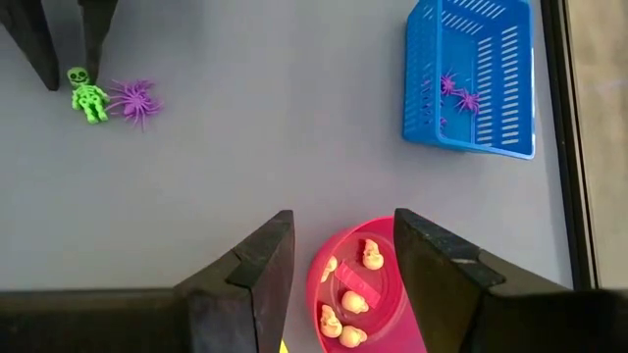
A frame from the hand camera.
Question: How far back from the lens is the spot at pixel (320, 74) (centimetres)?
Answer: 27.3

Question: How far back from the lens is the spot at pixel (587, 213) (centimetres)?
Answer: 37.2

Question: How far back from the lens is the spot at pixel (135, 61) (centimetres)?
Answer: 22.0

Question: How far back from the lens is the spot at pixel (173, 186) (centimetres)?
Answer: 22.1

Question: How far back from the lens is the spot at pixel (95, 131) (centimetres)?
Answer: 20.7

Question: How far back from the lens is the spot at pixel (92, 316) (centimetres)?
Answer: 3.5

